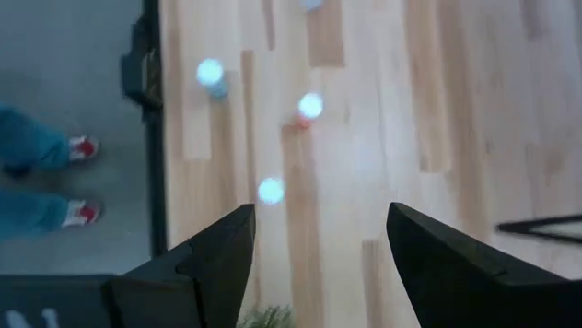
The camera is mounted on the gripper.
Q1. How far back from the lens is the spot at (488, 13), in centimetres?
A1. Approximately 41.9 cm

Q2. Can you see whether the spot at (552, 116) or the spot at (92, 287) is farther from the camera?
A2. The spot at (552, 116)

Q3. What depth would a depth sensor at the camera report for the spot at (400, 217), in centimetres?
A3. Approximately 9.4 cm

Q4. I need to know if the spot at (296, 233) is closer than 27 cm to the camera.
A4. No

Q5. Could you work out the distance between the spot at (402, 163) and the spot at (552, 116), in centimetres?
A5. Approximately 23.9 cm

